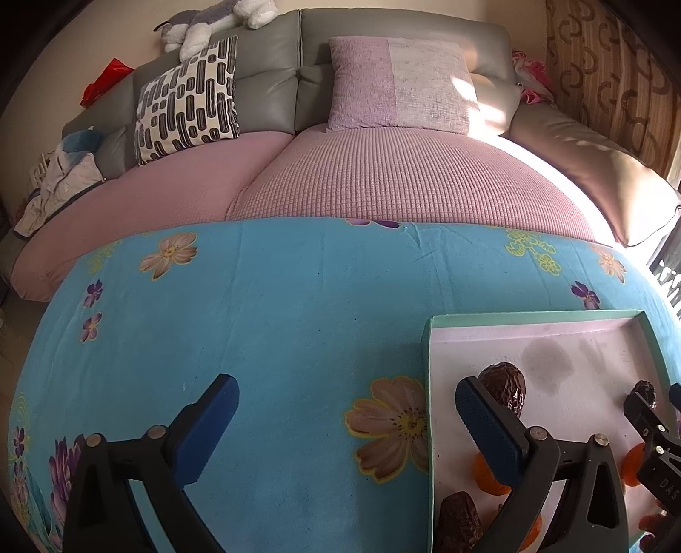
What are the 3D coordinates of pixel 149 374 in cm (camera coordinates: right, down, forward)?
(-16.7, 6.4, 17.1)

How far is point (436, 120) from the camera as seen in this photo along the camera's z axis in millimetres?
484

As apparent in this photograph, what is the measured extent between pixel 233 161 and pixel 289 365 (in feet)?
1.697

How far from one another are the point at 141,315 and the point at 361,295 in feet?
0.736

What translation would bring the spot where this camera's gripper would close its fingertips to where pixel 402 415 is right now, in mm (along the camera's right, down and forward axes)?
(37, 40, 25)

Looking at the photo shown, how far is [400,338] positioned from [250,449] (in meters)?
0.133

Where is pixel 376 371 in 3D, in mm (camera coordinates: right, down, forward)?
(21, 50, 176)

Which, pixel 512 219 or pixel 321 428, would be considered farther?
pixel 512 219

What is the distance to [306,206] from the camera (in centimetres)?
33.2

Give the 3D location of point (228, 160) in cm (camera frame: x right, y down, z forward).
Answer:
(-26.3, -31.5, 48.7)

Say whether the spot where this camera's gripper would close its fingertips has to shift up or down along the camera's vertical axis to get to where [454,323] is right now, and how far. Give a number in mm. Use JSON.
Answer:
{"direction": "up", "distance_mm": 19}

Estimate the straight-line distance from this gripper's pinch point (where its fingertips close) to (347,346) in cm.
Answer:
5.8

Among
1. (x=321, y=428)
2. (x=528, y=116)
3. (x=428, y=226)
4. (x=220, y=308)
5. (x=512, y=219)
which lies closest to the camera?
(x=321, y=428)

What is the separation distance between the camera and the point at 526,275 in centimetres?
22.2

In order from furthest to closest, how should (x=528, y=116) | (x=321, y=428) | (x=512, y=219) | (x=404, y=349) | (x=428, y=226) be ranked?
(x=528, y=116) → (x=512, y=219) → (x=428, y=226) → (x=404, y=349) → (x=321, y=428)

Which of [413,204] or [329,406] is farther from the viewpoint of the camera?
[413,204]

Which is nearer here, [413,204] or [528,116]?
[413,204]

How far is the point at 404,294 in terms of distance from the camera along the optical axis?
8.44 inches

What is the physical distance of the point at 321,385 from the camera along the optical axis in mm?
171

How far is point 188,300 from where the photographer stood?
0.220 m

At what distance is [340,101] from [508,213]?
0.472 meters

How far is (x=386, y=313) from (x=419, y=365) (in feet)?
0.162

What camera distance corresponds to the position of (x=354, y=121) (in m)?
0.509

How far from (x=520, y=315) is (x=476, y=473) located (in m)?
0.114

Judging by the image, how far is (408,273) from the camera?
228 millimetres

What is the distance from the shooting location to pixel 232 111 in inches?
22.13

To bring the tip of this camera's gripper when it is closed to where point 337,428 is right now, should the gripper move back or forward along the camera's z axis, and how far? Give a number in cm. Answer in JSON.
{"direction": "forward", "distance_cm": 2.2}
